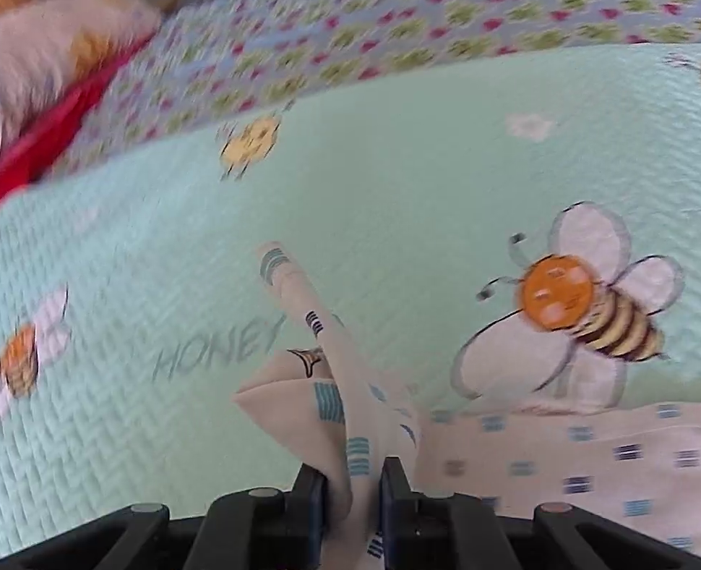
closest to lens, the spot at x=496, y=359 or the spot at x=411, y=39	The spot at x=496, y=359
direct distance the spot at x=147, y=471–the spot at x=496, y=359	27.8 centimeters
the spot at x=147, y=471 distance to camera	38.5 centimeters
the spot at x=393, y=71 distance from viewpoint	67.4 centimeters
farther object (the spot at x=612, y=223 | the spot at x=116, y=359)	The spot at x=116, y=359
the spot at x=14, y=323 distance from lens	58.7 centimeters
